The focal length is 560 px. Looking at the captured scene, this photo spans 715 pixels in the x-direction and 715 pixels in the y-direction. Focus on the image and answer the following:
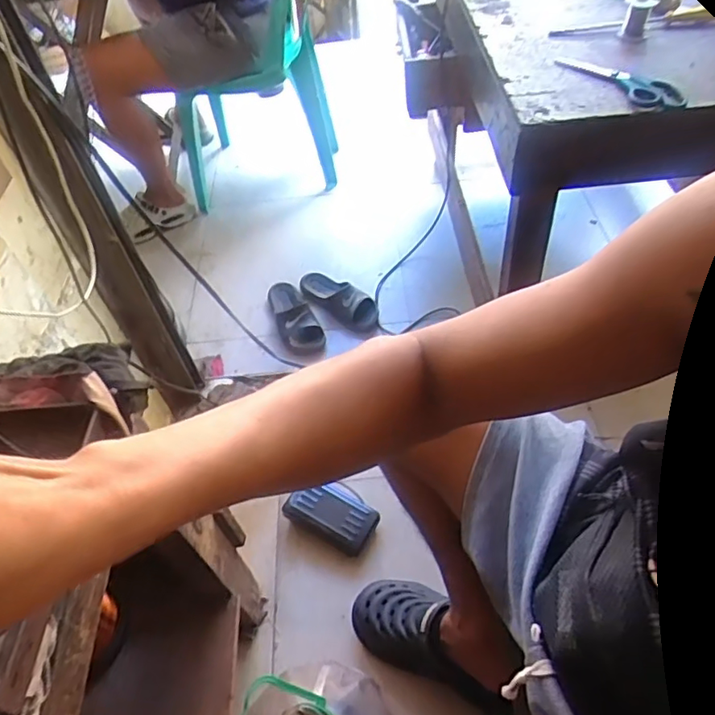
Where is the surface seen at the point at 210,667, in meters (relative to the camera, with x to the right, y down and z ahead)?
(-0.185, 0.390, 0.705)

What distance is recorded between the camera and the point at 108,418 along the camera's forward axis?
429 millimetres

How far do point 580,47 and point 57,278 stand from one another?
92.3 centimetres

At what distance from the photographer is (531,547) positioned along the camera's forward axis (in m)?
0.534

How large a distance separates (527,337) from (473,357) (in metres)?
0.035

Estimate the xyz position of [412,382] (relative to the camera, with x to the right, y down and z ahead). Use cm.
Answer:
(3.5, 1.6, 35.9)

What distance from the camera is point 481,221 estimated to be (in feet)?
5.470

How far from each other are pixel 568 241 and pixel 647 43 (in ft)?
2.605

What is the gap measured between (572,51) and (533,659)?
92.9cm

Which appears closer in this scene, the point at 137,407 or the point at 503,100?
the point at 137,407

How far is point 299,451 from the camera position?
32.4 centimetres

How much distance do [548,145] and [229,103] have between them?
62.00 inches

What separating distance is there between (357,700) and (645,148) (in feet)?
2.810

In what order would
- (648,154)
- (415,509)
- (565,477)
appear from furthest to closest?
(648,154)
(415,509)
(565,477)

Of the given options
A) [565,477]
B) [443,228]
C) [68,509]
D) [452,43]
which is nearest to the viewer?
[68,509]

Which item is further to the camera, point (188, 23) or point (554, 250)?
point (554, 250)

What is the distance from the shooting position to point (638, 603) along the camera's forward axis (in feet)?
1.365

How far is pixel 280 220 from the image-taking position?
194.3cm

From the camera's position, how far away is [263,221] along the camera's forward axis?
74.48 inches

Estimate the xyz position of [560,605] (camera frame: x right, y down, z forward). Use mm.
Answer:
(171, 209, 471)

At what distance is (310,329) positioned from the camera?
141.5 cm

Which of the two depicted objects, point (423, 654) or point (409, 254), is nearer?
point (423, 654)

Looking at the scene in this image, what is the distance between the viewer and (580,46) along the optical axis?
3.152 feet
